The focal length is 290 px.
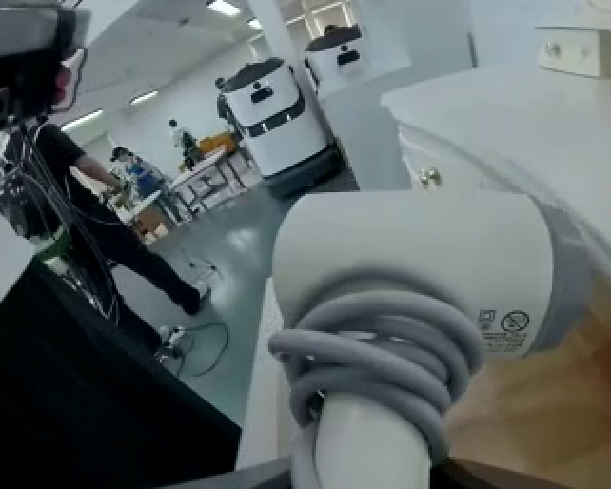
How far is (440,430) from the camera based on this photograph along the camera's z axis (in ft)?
0.223

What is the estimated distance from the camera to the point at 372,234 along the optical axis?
0.334 feet

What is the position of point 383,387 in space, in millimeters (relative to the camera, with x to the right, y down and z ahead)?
(22, 42, 75)

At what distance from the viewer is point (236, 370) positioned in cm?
131.7

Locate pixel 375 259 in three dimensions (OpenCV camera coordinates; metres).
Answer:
(0.024, 0.005, 0.098)

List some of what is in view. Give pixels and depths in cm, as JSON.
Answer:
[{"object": "barrel", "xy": [412, 234], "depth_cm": 9.7}]

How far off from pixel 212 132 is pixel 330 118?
431.9 cm

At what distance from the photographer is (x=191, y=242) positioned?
3153mm

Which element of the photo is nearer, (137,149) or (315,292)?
(315,292)

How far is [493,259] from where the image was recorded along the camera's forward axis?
0.086 metres

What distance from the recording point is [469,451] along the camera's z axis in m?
0.154

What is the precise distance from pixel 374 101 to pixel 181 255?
248.8 centimetres

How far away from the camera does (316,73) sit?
2.324 meters

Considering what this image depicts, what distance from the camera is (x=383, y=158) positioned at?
1235 millimetres

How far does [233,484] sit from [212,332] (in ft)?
5.752

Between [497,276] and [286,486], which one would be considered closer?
[286,486]

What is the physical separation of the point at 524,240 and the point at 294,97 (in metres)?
2.528

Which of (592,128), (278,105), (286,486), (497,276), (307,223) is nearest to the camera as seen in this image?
(286,486)
